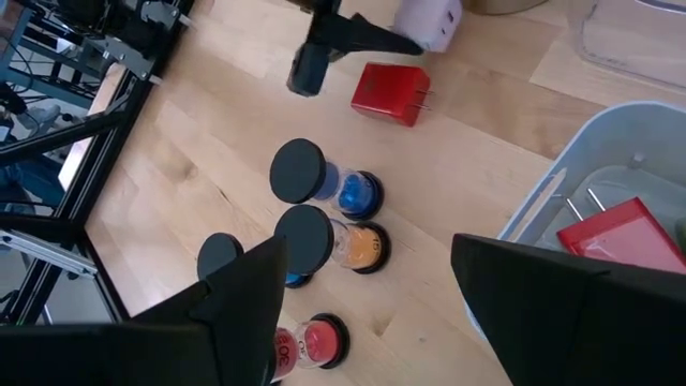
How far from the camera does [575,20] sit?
0.256m

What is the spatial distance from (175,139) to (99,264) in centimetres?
24.8

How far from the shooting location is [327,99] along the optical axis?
36.9cm

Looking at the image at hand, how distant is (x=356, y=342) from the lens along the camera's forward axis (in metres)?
0.298

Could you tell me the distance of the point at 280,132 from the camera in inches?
15.60

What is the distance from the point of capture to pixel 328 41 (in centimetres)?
24.9

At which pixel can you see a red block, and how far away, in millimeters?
[628,236], 191 millimeters

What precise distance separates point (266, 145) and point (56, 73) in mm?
3203

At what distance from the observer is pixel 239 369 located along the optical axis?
0.068 meters

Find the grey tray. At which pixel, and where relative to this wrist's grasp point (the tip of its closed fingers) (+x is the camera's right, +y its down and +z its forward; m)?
(600, 183), offset (0.160, -0.024, 0.117)

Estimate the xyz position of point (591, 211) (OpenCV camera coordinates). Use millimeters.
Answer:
(164, 13, 227)

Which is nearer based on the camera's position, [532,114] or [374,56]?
[532,114]

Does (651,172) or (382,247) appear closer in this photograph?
(651,172)

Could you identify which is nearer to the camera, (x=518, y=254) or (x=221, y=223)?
(x=518, y=254)

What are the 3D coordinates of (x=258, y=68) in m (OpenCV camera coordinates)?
(-0.106, -0.158, 0.440)

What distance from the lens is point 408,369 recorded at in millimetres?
270

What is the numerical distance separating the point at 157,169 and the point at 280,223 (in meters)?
0.371

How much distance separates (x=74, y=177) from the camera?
1.992ft
